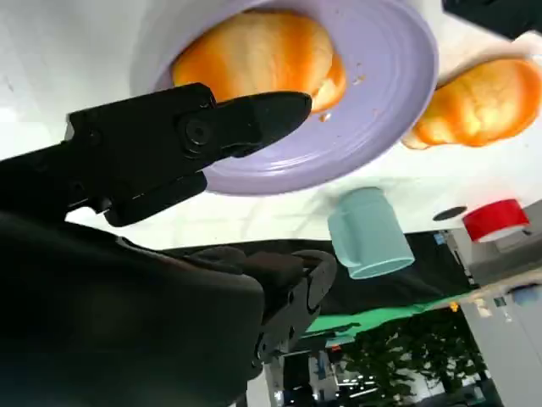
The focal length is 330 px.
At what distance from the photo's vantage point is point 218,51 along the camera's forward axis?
0.511ft

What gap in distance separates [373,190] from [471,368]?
399.3cm

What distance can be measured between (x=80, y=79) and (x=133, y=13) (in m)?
0.054

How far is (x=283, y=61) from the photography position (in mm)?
163

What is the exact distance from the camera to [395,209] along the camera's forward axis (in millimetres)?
509

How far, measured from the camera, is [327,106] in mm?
209

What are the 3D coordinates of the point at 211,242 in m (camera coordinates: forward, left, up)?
(0.481, 0.087, -0.052)

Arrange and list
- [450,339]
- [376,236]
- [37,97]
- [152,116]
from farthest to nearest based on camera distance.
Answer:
[450,339] > [376,236] > [37,97] > [152,116]

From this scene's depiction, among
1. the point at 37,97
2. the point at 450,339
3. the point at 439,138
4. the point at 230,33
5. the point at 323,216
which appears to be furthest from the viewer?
the point at 450,339

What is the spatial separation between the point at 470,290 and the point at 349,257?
0.773 meters

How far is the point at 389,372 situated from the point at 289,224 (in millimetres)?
3968

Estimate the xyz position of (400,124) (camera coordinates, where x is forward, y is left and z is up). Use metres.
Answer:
(0.262, -0.102, 0.065)

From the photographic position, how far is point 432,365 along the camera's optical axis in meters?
3.571

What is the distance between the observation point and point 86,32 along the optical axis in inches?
6.65

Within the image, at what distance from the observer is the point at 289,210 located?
427 mm

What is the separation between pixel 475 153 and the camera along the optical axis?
39.1cm

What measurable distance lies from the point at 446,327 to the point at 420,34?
13.283 ft

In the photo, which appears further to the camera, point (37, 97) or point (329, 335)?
point (329, 335)

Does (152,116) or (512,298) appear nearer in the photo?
(152,116)

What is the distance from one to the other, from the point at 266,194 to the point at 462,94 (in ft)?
0.590

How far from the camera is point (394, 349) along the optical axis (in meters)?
3.718

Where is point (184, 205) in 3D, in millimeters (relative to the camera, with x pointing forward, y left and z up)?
(362, 95, 1)

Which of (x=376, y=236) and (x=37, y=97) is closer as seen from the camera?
(x=37, y=97)
